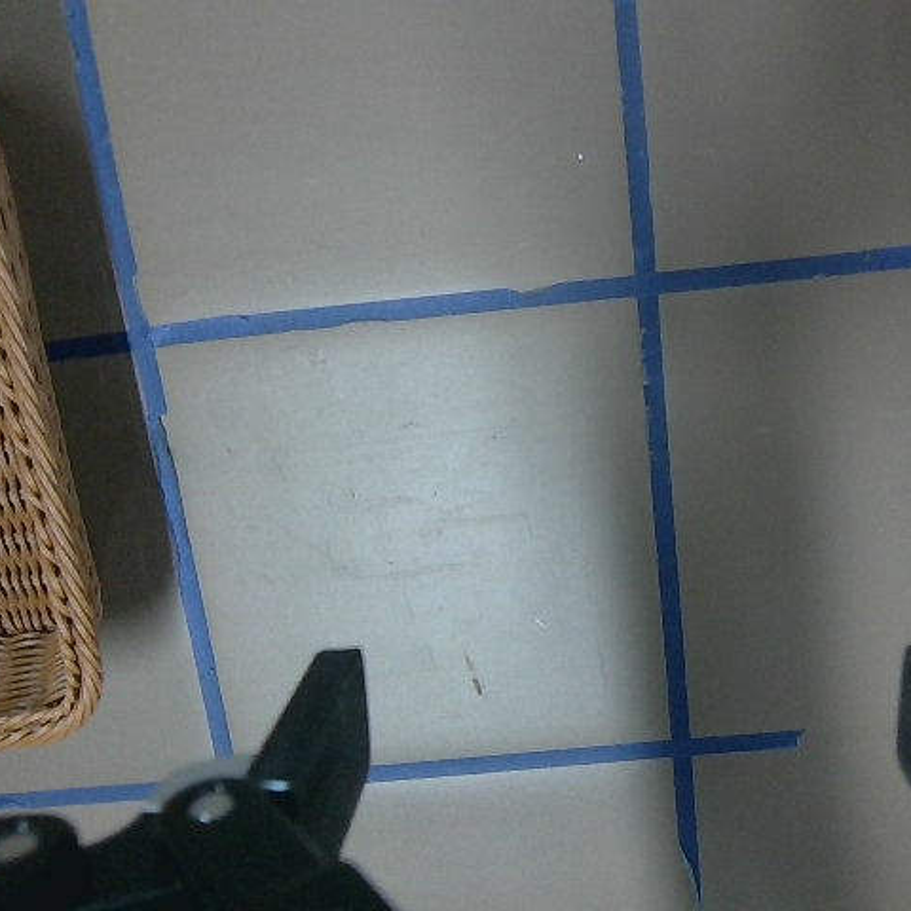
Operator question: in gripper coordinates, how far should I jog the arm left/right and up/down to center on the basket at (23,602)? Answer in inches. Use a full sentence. Aligning the claw with the basket at (23,602) in the gripper's frame takes 11.1 in left and 3.5 in down.
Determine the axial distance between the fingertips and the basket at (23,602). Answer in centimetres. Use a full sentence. Only counting the approach direction, the basket at (23,602) is forward of the fingertip plane by 25.1 cm.
